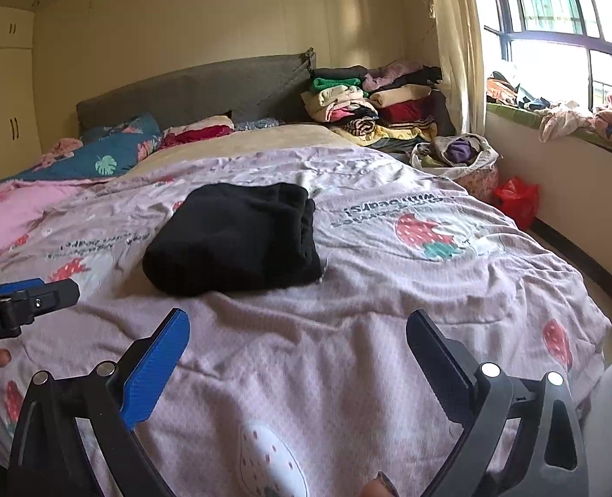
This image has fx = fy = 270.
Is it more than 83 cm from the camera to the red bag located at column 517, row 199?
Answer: yes
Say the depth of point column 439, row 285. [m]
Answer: around 0.26 m
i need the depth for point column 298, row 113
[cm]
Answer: around 195 cm
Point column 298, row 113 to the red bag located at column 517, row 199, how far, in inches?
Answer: around 66 in
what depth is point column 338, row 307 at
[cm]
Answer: around 23 cm
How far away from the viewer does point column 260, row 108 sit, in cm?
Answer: around 189 cm
